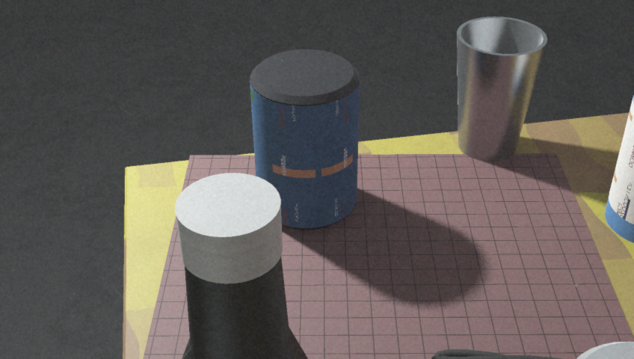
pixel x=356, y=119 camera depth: 558 mm.
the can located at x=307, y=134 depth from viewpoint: 537 mm.
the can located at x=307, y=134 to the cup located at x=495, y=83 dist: 161 mm.
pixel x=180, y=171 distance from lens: 651 mm.
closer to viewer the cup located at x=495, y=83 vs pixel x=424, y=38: The cup located at x=495, y=83.
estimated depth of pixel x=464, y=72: 621 mm.
